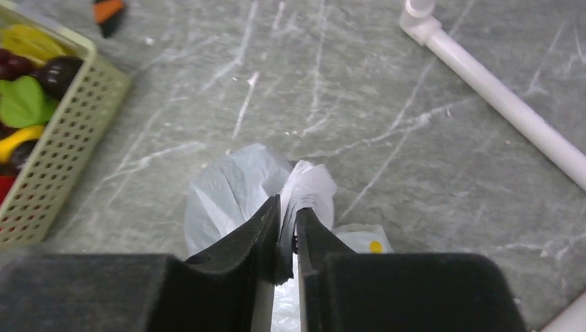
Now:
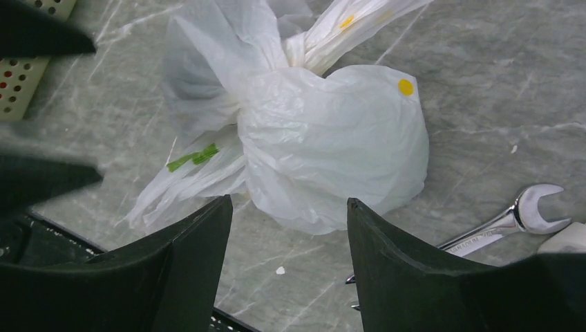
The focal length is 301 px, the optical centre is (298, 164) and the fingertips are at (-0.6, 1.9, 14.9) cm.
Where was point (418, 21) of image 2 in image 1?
[392, 161]
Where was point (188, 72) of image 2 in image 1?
[206, 235]
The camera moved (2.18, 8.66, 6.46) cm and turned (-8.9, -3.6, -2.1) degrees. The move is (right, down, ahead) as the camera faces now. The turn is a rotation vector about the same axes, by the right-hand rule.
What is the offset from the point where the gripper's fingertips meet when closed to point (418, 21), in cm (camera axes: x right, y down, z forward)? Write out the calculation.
In image 1: (392, 161)
Lens distortion: small
Without the rotation = (392, 161) rotated by (8.9, 3.6, 2.1) degrees = (416, 117)
Shift in y = 117 - 21 = 96 px
Pixels from centre = 117 - 164 = -47 px
Depth = (focal length × move down - pixels from centre × move ahead) / shift = (301 × 8.66 - (-47) × 6.46) / 96 = (2606.66 - (-303.62)) / 96 = 2910.28 / 96 = 30.3 cm
Right of the camera ≈ 12.2 cm
Down from the camera ≈ -14.5 cm
From the fingertips = (right, down, depth) - fingertips = (12.2, -14.5, 30.3) - (-0.6, 1.9, 14.9) = (12.8, -16.4, 15.4) cm
Between the fingers? no
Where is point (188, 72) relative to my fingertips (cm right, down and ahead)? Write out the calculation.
In image 1: (206, 235)
Lens distortion: small
Without the rotation = (206, 235) rotated by (8.9, 3.6, 2.1) degrees = (227, 183)
Shift in y = 183 - 72 = 111 px
Pixels from centre = 183 - 164 = 19 px
Depth = (focal length × move down - pixels from centre × move ahead) / shift = (301 × 8.66 - 19 × 6.46) / 111 = (2606.66 - 122.74) / 111 = 2483.92 / 111 = 22.4 cm
Right of the camera = (x - centre x) × depth / focal length = (188 - 298) × 22.4 / 301 = -8.2 cm
Down from the camera = (y - centre y) × depth / focal length = (72 - 164) × 22.4 / 301 = -6.8 cm
From the fingertips = (right, down, depth) - fingertips = (-8.2, -6.8, 22.4) - (-0.6, 1.9, 14.9) = (-7.6, -8.7, 7.5) cm
Between the fingers? no
